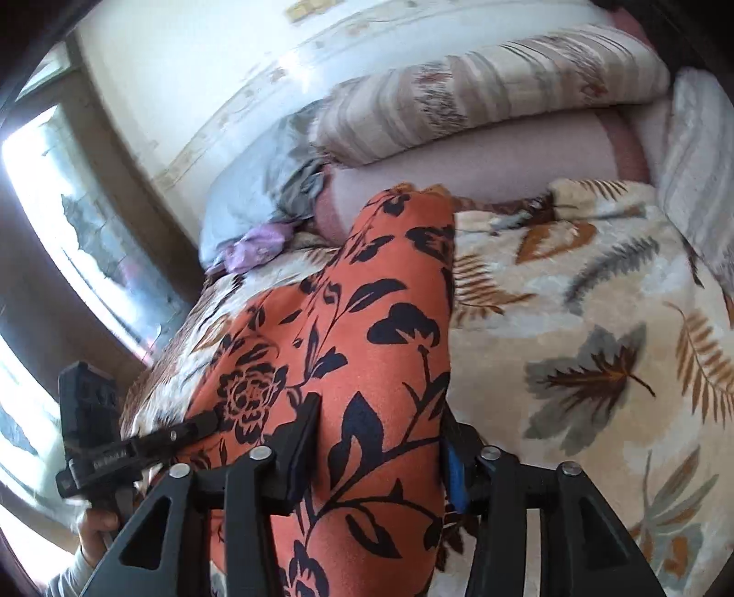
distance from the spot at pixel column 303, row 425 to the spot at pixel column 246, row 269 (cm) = 71.9
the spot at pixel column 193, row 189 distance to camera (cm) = 100.3
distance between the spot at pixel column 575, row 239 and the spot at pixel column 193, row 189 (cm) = 140.3
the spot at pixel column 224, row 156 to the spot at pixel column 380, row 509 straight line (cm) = 119.9
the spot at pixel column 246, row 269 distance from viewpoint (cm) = 70.9
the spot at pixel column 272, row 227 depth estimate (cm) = 66.8
